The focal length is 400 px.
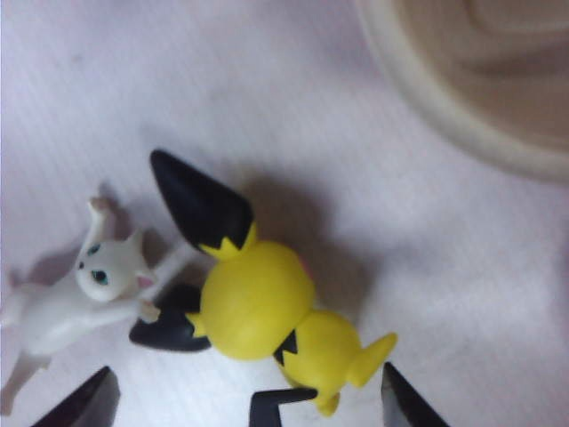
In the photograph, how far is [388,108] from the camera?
112mm

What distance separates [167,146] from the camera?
0.121 metres

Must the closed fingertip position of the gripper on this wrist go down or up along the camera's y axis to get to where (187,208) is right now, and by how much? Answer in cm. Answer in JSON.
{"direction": "up", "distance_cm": 3.8}

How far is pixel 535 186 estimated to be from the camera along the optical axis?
112 millimetres

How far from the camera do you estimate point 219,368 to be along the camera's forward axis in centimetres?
13.4

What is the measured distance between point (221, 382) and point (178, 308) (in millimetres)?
36

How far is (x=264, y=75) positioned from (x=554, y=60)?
0.076 meters

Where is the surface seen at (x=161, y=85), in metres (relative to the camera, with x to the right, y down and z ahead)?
(-0.037, -0.036, 0.117)

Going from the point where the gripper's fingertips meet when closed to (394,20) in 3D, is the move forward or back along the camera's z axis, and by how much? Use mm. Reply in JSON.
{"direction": "back", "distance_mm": 34}

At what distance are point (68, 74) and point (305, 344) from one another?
10.2cm

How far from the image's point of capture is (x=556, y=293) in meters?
0.118

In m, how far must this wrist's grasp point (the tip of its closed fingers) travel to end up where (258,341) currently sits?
0.007

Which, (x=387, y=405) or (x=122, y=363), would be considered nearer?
(x=387, y=405)

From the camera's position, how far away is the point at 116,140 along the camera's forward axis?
0.122m

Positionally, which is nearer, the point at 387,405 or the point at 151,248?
the point at 387,405

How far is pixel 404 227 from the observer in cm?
11.8

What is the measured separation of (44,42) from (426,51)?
109 mm

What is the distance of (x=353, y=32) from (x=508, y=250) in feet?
0.246

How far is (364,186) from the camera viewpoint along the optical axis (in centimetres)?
11.7

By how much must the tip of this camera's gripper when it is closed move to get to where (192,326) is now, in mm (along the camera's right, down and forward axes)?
(-18, -5, 18)

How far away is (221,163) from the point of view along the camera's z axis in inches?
4.72

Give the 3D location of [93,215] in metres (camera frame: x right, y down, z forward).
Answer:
(-0.060, 0.001, 0.125)

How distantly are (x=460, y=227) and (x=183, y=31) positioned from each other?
96 millimetres

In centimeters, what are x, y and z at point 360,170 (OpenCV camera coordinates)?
(2.0, -1.2, 11.6)

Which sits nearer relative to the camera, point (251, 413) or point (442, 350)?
point (251, 413)
